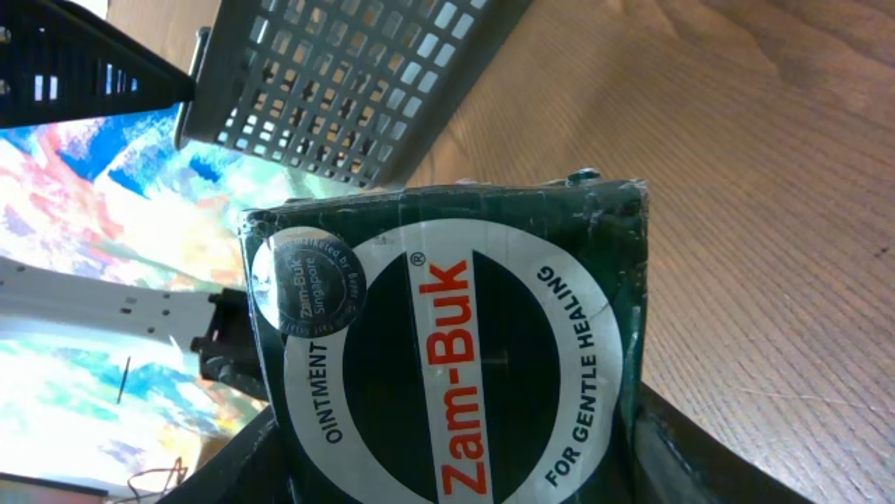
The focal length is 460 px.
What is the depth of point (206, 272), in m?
1.050
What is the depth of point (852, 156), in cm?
17.2
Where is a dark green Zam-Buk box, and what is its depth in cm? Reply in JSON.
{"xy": [449, 298], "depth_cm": 6.6}
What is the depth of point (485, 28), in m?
0.498
